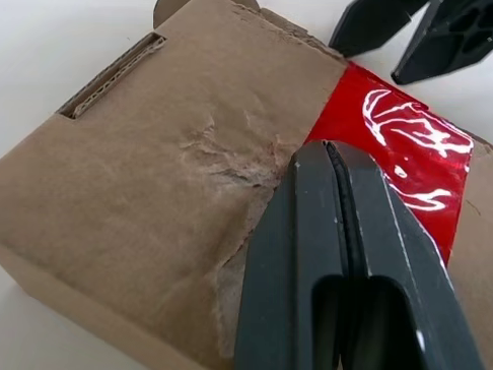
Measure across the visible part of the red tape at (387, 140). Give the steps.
Actual size: about 4.9 cm
Opposite edges: (332, 92), (461, 203)
Apparent size = sqrt((461 - 332)^2 + (203 - 92)^2) = 170 px
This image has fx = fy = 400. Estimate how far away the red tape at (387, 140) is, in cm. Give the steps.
Distance from the camera = focal length * actual size / apparent size = 400 * 4.9 / 170 = 11.5 cm
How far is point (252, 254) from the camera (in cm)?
6.2
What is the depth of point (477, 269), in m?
0.101
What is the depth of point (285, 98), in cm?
11.7
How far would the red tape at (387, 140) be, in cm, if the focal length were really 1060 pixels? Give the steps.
Distance from the camera = focal length * actual size / apparent size = 1060 * 4.9 / 170 = 30.6 cm
